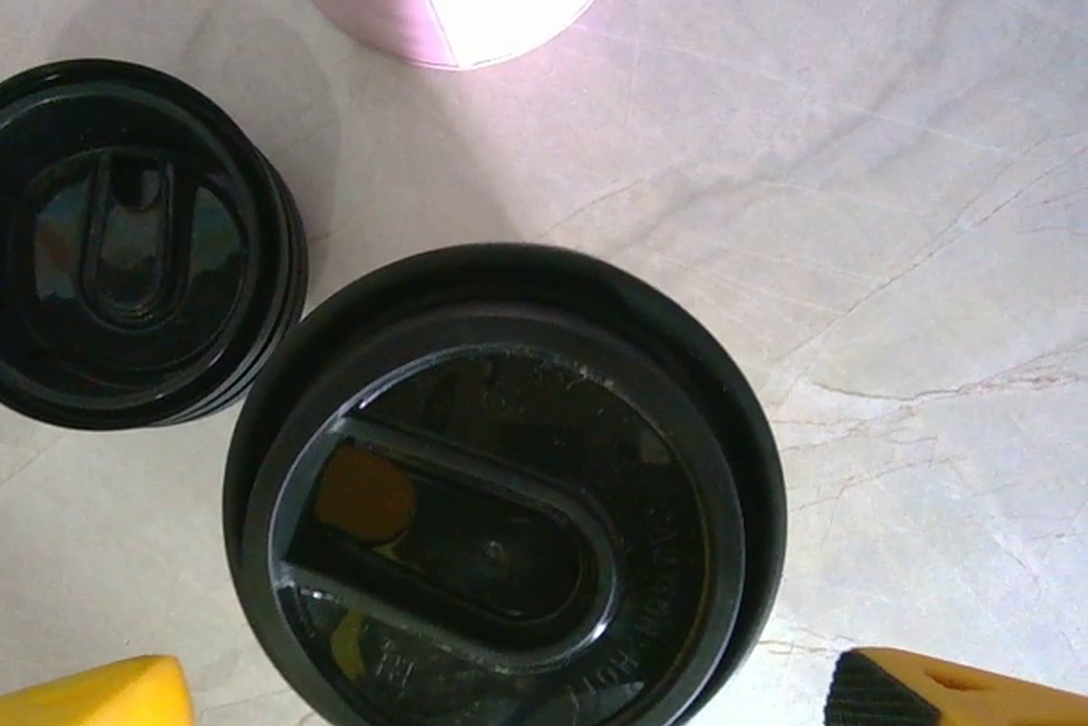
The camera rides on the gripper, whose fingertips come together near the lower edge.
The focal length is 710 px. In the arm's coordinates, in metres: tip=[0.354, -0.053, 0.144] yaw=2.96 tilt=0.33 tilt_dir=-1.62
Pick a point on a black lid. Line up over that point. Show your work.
Black lid: at (118, 247)
Where the gripper would land: (514, 639)
Gap right in the picture ~ -0.107 m
Gap up in the picture ~ 0.070 m
Picture right, in the arm's axes = (cos(yaw), sin(yaw)) = (cos(2.96), sin(2.96)) = (-0.984, 0.181)
Picture up, in the arm's axes = (-sin(yaw), cos(yaw)) = (-0.181, -0.984)
Move = gap right * picture right + gap up * picture up = -0.107 * (-0.984, 0.181) + 0.070 * (-0.181, -0.984) = (0.093, -0.088) m
New position = tip + move = (0.354, -0.053) + (0.093, -0.088) = (0.447, -0.141) m
Length of the move = sqrt(0.093**2 + (-0.088)**2) = 0.128 m
Lined up to begin with (within 0.02 m)? 0.128 >= 0.02, so no
